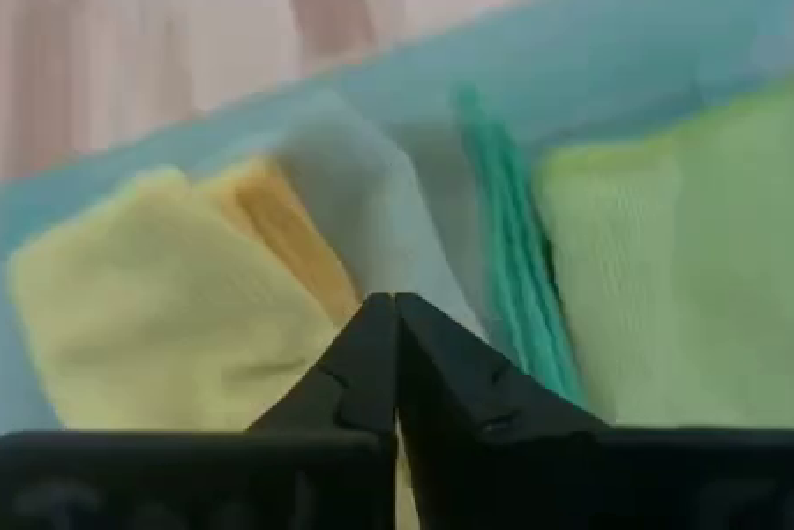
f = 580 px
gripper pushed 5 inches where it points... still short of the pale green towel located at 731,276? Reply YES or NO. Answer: NO.
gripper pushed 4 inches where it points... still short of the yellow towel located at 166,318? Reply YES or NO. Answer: NO.
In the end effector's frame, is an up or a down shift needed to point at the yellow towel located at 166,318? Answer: Down.
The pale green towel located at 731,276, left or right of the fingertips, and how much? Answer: 103 millimetres right.
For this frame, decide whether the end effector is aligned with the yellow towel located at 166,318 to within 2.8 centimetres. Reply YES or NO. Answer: NO.
